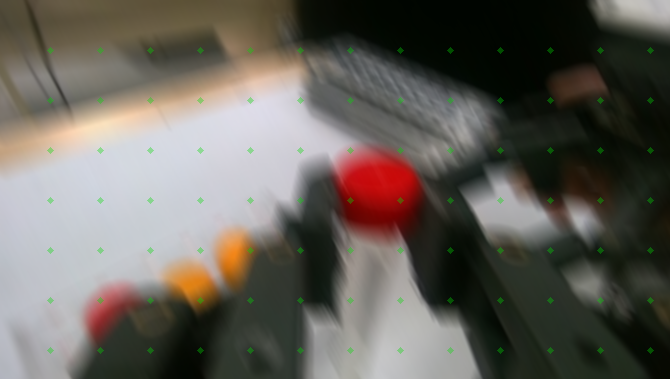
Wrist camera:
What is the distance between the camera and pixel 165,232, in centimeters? 30.4
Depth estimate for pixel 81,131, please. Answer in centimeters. 42.7
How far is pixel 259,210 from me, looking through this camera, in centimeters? 24.1
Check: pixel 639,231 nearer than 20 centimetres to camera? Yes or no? Yes
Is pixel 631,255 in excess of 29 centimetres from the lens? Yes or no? No
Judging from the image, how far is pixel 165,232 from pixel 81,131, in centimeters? 23.6
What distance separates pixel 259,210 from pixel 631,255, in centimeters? 20.0
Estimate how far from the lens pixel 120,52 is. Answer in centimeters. 211.5
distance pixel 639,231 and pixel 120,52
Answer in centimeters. 260.3
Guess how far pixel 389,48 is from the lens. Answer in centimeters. 122.1
